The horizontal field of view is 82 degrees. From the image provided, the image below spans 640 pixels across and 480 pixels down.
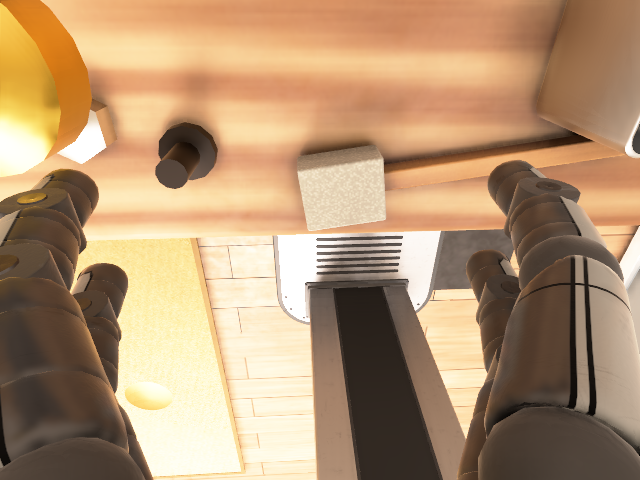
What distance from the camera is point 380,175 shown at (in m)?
0.257

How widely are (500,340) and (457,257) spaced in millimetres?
1280

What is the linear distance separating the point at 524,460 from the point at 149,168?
290mm

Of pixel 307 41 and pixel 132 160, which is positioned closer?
pixel 307 41

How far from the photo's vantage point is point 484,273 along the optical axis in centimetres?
13.6

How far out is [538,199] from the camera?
0.099m

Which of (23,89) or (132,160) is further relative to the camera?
(132,160)

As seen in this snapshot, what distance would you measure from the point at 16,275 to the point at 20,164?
0.072 meters

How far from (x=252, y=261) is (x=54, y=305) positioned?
1248 mm

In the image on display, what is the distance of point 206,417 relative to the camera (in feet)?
5.671

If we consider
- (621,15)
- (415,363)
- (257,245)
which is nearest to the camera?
(621,15)

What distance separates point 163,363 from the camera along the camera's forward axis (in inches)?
59.80

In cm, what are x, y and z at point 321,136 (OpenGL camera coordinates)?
(0.1, 7.6, -27.1)

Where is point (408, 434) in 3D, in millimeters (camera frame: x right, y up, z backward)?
(162, -356, -674)

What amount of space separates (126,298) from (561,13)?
4.698 feet

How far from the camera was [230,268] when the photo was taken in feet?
4.284

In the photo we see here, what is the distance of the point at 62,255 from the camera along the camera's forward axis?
0.083 meters

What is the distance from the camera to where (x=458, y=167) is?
0.272 meters

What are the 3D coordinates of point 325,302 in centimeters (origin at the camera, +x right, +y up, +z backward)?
(1.5, -16.7, -98.1)

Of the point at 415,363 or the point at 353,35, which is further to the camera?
the point at 415,363

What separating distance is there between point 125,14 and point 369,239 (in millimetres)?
800

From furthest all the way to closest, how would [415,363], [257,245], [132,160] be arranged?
[257,245], [415,363], [132,160]

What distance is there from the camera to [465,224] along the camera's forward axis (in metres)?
0.318
